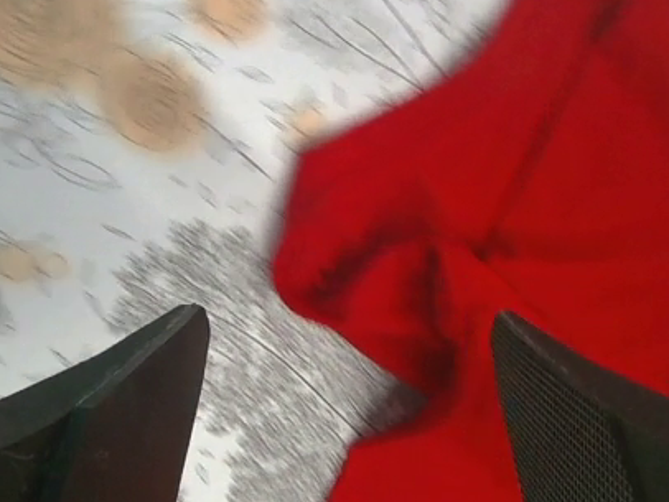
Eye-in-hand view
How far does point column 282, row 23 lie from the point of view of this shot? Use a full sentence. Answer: Point column 282, row 23 appears at a camera distance of 21 cm.
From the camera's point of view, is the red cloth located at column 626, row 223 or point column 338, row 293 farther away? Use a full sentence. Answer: When point column 338, row 293 and the red cloth located at column 626, row 223 are compared by camera distance, the farther is the red cloth located at column 626, row 223.
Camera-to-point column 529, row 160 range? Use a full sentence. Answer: Point column 529, row 160 has a depth from the camera of 25 cm.
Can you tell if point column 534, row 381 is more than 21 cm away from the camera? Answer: nope
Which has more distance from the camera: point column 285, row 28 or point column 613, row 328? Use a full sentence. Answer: Given point column 613, row 328 and point column 285, row 28, the farther one from the lens is point column 613, row 328.
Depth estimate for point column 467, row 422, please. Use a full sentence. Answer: As far as I can tell, point column 467, row 422 is 28 cm from the camera.
